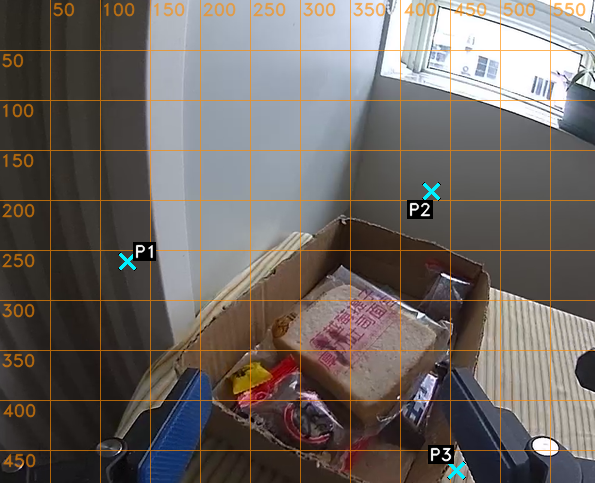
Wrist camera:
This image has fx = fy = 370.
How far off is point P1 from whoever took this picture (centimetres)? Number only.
24.6
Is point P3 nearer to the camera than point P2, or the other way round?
point P3
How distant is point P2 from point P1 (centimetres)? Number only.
68.9
